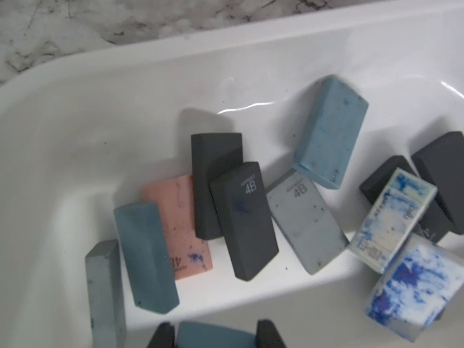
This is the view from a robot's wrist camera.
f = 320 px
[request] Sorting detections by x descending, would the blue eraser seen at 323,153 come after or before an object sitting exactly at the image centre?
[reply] Before.
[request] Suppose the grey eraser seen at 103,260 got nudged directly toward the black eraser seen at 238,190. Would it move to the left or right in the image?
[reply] Right.
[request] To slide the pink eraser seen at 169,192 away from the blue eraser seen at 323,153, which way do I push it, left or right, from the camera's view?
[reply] Left.
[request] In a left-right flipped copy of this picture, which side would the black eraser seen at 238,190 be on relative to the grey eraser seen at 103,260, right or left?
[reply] Left.
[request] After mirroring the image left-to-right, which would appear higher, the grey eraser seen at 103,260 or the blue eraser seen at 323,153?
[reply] The blue eraser.
